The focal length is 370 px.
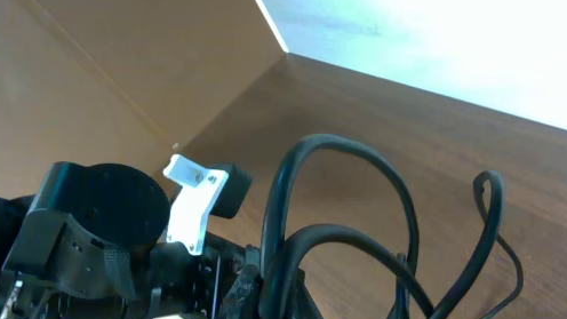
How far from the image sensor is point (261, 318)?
0.224ft

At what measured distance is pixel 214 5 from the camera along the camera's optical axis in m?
0.905

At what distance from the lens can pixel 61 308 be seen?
0.722ft

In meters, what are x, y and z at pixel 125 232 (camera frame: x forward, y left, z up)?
(0.192, 0.083, -0.038)

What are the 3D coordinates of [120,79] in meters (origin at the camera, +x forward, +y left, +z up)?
(0.843, 0.376, 0.185)

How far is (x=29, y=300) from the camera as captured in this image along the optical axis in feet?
0.683

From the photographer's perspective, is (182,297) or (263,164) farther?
(263,164)

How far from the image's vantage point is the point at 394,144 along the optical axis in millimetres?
684

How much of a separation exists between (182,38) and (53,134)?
36.7 cm

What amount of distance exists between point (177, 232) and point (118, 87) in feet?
2.158

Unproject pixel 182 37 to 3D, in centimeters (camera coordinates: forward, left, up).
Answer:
(88.9, 24.5, 29.7)

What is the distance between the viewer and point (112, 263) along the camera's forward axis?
7.65 inches

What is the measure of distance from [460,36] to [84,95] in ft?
2.481

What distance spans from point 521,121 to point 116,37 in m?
0.806

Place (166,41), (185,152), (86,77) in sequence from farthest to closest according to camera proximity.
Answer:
(185,152) > (166,41) > (86,77)

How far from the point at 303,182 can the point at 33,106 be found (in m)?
0.589

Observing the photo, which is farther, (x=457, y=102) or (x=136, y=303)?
(x=457, y=102)

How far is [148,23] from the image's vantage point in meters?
0.833

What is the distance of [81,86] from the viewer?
31.60 inches

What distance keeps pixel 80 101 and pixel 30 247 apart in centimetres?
72.1

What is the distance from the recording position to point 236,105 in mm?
1030

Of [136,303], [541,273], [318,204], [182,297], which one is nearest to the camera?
[136,303]

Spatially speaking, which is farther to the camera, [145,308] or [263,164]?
[263,164]
